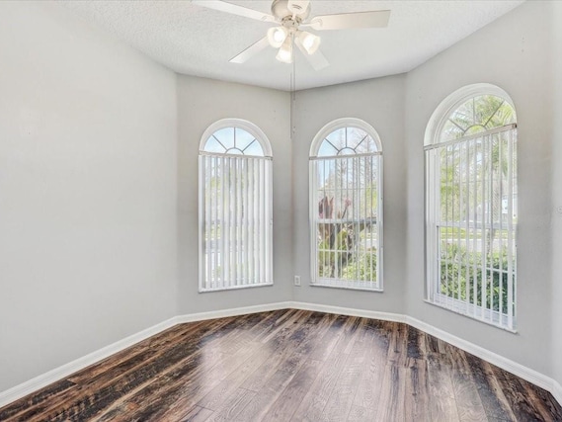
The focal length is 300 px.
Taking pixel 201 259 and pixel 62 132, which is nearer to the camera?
pixel 62 132

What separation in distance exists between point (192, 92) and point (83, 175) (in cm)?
161

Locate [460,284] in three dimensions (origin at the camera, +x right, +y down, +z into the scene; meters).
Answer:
(1.72, 0.70, 2.84)

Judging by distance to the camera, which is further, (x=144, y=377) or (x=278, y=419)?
(x=144, y=377)

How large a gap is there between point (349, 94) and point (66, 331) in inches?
145

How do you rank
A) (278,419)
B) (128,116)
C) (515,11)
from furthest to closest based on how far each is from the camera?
(128,116) > (515,11) > (278,419)

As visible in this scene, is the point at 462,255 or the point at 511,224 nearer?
the point at 511,224

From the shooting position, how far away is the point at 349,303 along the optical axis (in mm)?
3736

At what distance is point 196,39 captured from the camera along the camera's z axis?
2781mm

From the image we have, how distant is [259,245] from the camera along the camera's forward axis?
3905 millimetres

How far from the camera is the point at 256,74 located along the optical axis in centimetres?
352

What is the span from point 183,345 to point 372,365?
176cm

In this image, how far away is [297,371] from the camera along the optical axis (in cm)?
243

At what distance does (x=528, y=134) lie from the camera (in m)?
2.24

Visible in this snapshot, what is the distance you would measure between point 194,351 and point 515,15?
389cm

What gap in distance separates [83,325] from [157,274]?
83 centimetres

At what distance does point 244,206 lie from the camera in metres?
3.83

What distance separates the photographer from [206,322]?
3.54 m

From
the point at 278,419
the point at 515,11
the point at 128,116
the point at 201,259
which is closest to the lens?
the point at 278,419

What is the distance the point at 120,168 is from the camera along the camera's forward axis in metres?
2.89

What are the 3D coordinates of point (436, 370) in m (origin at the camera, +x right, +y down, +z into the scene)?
(1.25, 1.28, 2.40)

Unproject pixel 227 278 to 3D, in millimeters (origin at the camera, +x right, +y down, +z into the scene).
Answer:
(-648, 824, 3752)

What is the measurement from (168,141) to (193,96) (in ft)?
2.10
